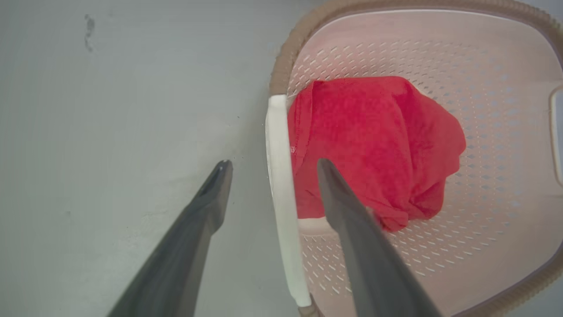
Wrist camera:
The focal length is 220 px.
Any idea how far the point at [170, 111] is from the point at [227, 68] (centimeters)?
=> 7.0
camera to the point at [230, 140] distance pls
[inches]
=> 8.5
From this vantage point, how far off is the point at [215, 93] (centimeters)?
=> 21.4
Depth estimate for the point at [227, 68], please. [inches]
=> 8.4
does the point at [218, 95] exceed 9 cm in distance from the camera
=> yes
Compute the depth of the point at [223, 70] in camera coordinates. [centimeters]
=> 21.3
